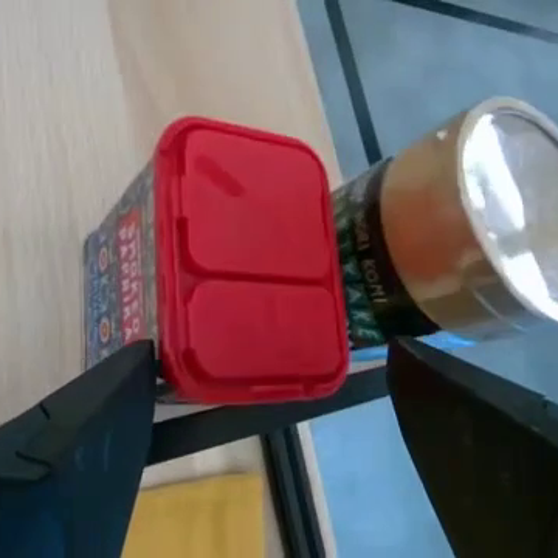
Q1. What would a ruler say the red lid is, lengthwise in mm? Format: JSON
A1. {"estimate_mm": 62}

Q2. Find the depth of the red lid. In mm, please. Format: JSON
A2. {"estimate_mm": 104}

